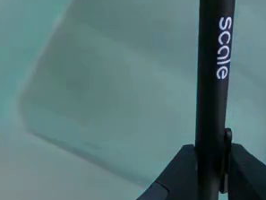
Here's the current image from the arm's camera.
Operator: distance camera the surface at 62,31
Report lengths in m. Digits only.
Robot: 0.138
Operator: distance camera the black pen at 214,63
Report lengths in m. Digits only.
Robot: 0.086
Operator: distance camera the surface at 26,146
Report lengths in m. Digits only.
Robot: 0.157
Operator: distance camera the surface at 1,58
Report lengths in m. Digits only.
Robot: 0.142
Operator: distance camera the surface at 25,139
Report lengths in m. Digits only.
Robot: 0.155
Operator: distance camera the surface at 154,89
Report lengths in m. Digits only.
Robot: 0.146
